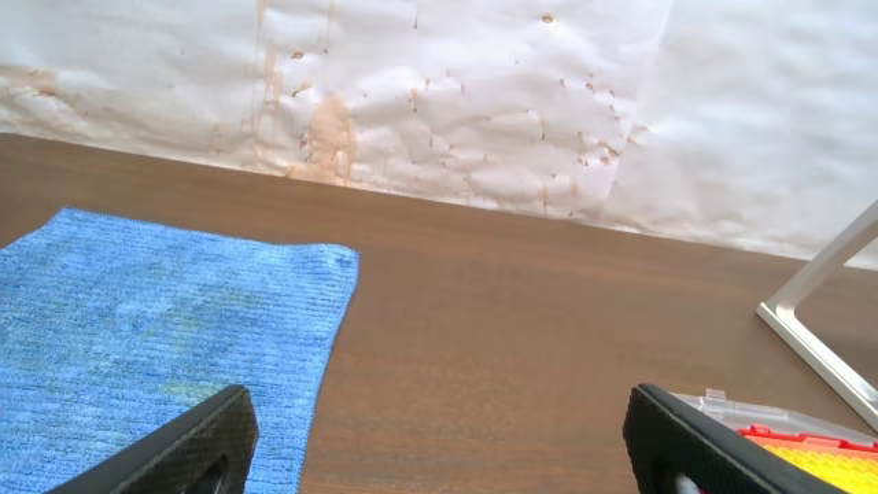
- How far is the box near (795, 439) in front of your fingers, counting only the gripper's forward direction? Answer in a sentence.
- To be level with the box near (795, 439), the gripper must still advance 12.2 centimeters.
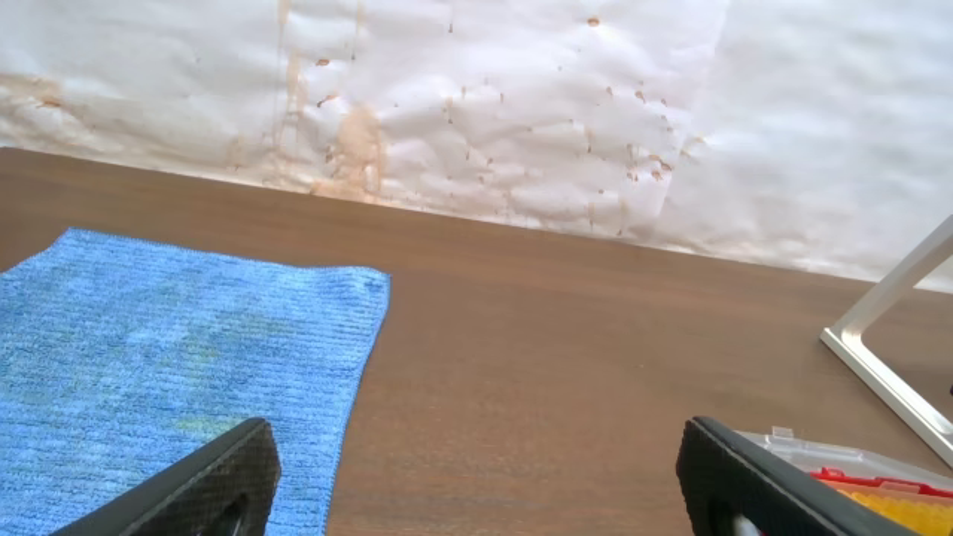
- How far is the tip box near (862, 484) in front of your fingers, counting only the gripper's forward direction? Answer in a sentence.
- To be level with the tip box, the gripper must still advance 12.1 centimeters.
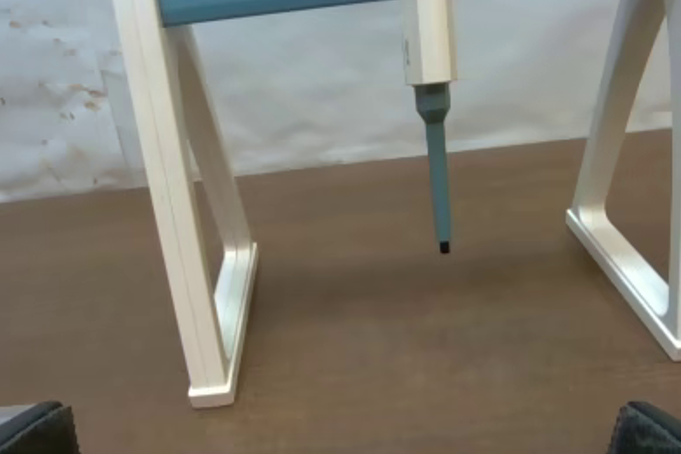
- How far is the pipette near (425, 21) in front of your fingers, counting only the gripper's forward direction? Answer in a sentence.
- To be level with the pipette near (425, 21), the gripper must still advance 20.3 centimeters.
